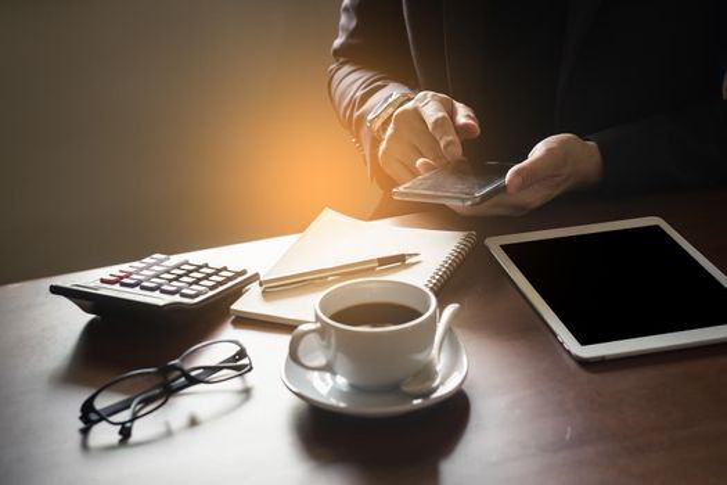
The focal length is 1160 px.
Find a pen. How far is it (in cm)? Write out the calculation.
Pixel: (334, 270)
Edges: (261, 286), (417, 255)
Size in the image = √((417 - 261)² + (286 - 255)²) = 159 px
True size ≈ 14.0 cm
Distance from the camera = focal length · true size / size in the image = 1160 · 14.0 / 159 = 102.1 cm
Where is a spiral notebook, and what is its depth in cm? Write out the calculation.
Pixel: (349, 248)
Edges: (230, 309), (474, 234)
Size in the image = √((474 - 230)² + (309 - 234)²) = 255 px
True size ≈ 23.8 cm
Distance from the camera = focal length · true size / size in the image = 1160 · 23.8 / 255 = 108.3 cm
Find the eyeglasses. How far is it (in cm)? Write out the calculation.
Pixel: (161, 384)
Edges: (79, 419), (244, 349)
Size in the image = √((244 - 79)² + (419 - 349)²) = 179 px
True size ≈ 13.7 cm
Distance from the camera = focal length · true size / size in the image = 1160 · 13.7 / 179 = 88.8 cm
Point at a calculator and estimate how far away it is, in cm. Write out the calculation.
Pixel: (158, 287)
Edges: (53, 293), (258, 279)
Size in the image = √((258 - 53)² + (293 - 279)²) = 205 px
True size ≈ 17.7 cm
Distance from the camera = focal length · true size / size in the image = 1160 · 17.7 / 205 = 100.2 cm
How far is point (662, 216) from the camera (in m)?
1.130
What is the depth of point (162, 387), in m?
0.882
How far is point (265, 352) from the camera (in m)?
0.935
